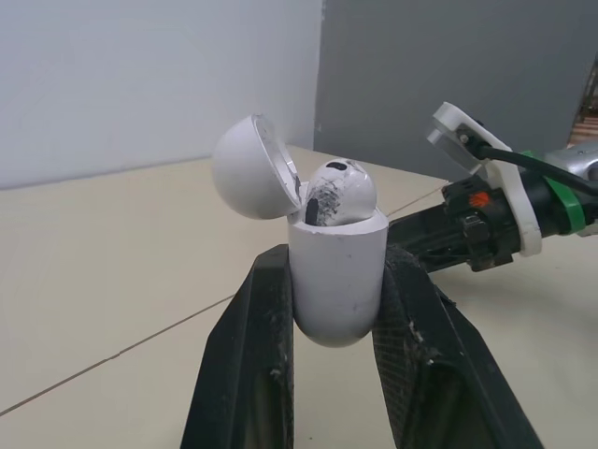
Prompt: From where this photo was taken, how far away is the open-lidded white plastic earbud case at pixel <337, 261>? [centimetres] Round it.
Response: ~7 cm

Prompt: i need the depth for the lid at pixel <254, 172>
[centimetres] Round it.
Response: ~7 cm

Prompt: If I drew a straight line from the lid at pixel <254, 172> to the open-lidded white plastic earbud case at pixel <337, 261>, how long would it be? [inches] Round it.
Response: ~1 in

